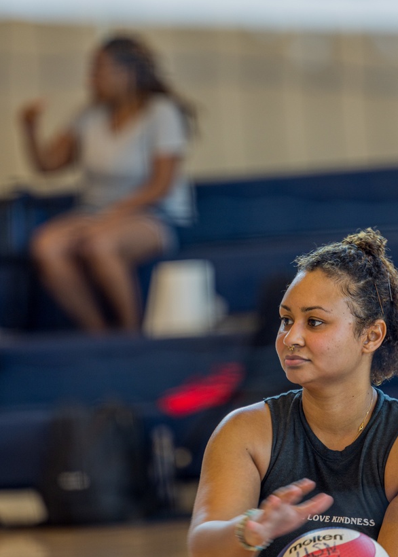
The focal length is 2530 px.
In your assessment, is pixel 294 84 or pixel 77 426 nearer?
pixel 77 426

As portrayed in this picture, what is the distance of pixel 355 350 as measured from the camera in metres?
3.46

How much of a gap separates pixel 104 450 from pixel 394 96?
496 cm

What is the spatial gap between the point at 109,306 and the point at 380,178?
1.71 metres

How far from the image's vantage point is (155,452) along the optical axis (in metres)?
9.74

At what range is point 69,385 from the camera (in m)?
10.6

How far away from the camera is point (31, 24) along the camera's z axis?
14296 mm

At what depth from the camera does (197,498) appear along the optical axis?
350cm

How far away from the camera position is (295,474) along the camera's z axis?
3510 mm

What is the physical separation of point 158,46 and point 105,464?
201 inches

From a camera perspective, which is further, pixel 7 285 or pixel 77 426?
pixel 7 285

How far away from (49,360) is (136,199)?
79cm

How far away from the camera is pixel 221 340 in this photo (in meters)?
10.5

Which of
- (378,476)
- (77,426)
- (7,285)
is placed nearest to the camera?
(378,476)

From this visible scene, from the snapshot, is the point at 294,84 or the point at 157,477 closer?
the point at 157,477

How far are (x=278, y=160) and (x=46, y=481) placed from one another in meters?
4.76

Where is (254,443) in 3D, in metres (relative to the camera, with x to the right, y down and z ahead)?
(0.08, 0.23, 3.52)

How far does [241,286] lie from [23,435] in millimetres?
1682

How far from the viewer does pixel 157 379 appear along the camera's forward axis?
34.8 ft

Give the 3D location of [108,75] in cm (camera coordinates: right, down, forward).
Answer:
(-39, -87, 1082)

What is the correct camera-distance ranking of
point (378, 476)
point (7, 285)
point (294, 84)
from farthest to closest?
point (294, 84)
point (7, 285)
point (378, 476)

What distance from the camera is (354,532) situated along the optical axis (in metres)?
3.19

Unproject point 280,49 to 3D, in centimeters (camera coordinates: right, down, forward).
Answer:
(45, -126, 1399)
